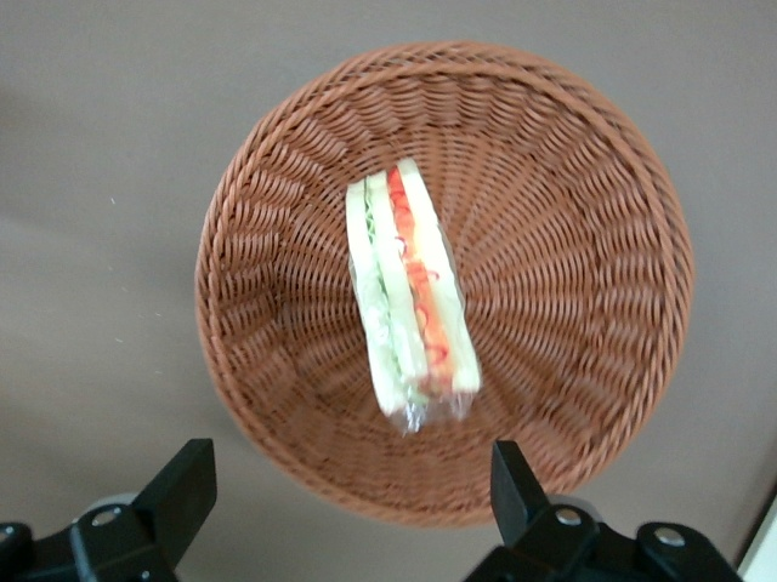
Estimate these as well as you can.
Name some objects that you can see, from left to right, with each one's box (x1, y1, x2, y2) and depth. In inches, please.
1. brown wicker basket: [197, 42, 693, 526]; 12.0 in
2. wrapped sandwich: [346, 159, 481, 432]; 8.3 in

